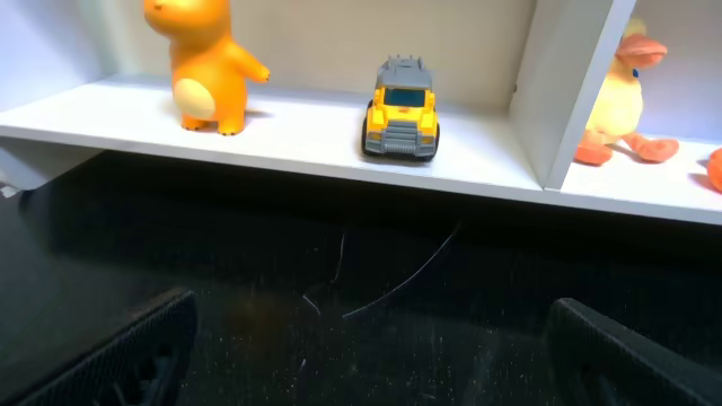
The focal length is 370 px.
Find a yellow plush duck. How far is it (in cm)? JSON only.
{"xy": [615, 116], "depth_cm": 31.7}
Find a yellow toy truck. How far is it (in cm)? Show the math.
Location: (399, 133)
Opposite edges: (369, 103), (434, 110)
Size in the image = √((434 - 369)² + (110 - 103)²) = 65 px
Real size ≈ 5.3 cm
Depth = focal length × real size / size in the image = 370 × 5.3 / 65 = 30.2 cm
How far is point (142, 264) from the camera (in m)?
0.326
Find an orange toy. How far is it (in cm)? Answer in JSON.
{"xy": [214, 65], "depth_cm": 31.1}
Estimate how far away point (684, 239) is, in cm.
37.6
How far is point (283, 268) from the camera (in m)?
0.327
